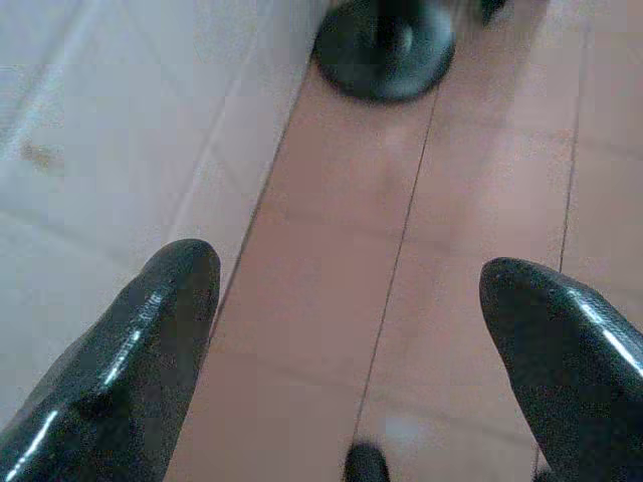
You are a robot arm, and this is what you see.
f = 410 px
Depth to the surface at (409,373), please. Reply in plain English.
In camera coordinates, the surface at (409,373) has a depth of 70.7 cm.
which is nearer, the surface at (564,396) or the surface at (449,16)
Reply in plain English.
Comparing the surface at (564,396) with the surface at (449,16), the nearer to the camera is the surface at (564,396).
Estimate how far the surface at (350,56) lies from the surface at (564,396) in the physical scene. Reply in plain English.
In the real scene, the surface at (564,396) and the surface at (350,56) are separated by 91.6 cm, point to point.
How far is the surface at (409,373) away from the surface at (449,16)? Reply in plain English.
distance from the surface at (409,373) to the surface at (449,16) is roughly 76.8 cm
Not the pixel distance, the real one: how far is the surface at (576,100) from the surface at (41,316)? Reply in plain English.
The surface at (576,100) and the surface at (41,316) are 98.3 cm apart.
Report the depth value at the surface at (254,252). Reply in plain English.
Along the camera's viewing axis, the surface at (254,252) is 79.7 cm out.
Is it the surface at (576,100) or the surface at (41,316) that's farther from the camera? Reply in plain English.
Between the surface at (576,100) and the surface at (41,316), the one lying at greater depth is the surface at (576,100).
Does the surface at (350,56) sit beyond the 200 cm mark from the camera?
nope
